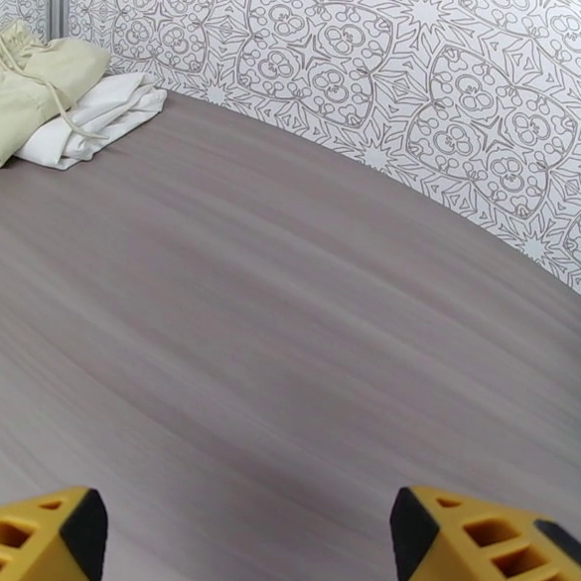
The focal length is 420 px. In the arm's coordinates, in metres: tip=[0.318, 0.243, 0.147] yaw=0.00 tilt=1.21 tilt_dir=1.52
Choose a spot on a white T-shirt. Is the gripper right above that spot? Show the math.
White T-shirt: at (104, 119)
Going straight down, the gripper lands at: (229, 567)
Gap right in the picture ~ -0.163 m
Gap up in the picture ~ 0.408 m
Picture right, in the arm's axes = (cos(yaw), sin(yaw)) = (cos(0.00), sin(0.00)) = (1.000, 0.000)
Picture up, in the arm's axes = (-sin(yaw), cos(yaw)) = (0.000, 1.000)
Move = gap right * picture right + gap up * picture up = -0.163 * (1.000, 0.000) + 0.408 * (0.000, 1.000) = (-0.163, 0.408) m
Target = tip + move = (0.318, 0.243) + (-0.163, 0.408) = (0.155, 0.651) m
Distance to move = sqrt((-0.163)**2 + 0.408**2) = 0.439 m
Lined up (within 0.02 m)? 0.439 >= 0.02, so no
